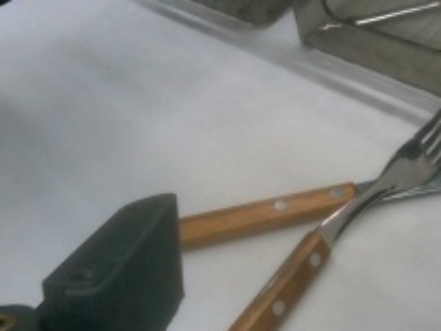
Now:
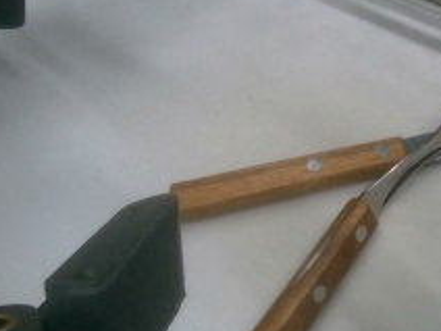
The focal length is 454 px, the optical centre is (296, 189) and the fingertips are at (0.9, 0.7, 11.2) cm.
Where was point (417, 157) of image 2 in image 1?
[363, 198]
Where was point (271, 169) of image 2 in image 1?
[245, 209]
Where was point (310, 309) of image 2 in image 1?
[271, 320]
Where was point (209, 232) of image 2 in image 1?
[192, 261]
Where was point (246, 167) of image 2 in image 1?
[225, 207]
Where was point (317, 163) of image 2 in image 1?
[282, 204]
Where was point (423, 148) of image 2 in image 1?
[368, 191]
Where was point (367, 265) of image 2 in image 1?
[322, 287]
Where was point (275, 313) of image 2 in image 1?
[241, 322]
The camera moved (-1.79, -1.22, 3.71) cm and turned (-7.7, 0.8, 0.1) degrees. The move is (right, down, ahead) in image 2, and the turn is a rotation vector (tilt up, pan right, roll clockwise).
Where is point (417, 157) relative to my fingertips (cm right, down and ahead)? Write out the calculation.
In image 1: (363, 198)
Lens distortion: small
Corrected for the turn = (363, 198) rotated by (7.7, -0.8, -0.1) degrees = (357, 137)
Disparity in x = 357 - 417 = -60 px
Pixels from centre = 357 - 296 = 61 px
Depth = (focal length · move right - pixels from centre · move ahead) / disparity = (454 · (-1.79) - 61 · 3.71) / (-60) = (-812.66 - 226.31) / (-60) = -1038.97 / (-60) = 17.3 cm
Right of the camera = (x - centre x) · depth / focal length = (417 - 296) · 17.3 / 454 = 4.6 cm
Down from the camera = (y - centre y) · depth / focal length = (157 - 189) · 17.3 / 454 = -1.2 cm
From the fingertips = (right, down, depth) - fingertips = (4.6, -1.2, 17.3) - (0.9, 0.7, 11.2) = (3.7, -1.9, 6.1) cm
Would closing now pinch that exact spot? no
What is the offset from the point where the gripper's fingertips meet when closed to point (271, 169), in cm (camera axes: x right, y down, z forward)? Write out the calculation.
In image 1: (245, 209)
Lens distortion: small
Corrected for the turn = (245, 209) rotated by (7.7, -0.8, -0.1) degrees = (238, 148)
Disparity in x = 238 - 271 = -33 px
Pixels from centre = 238 - 296 = -58 px
Depth = (focal length · move right - pixels from centre · move ahead) / disparity = (454 · (-1.79) - (-58) · 3.71) / (-33) = (-812.66 - (-215.18)) / (-33) = -597.48 / (-33) = 18.1 cm
Right of the camera = (x - centre x) · depth / focal length = (271 - 296) · 18.1 / 454 = -1.0 cm
Down from the camera = (y - centre y) · depth / focal length = (169 - 189) · 18.1 / 454 = -0.8 cm
From the fingertips = (right, down, depth) - fingertips = (-1.0, -0.8, 18.1) - (0.9, 0.7, 11.2) = (-1.9, -1.5, 6.9) cm
Would closing now pinch that exact spot? no
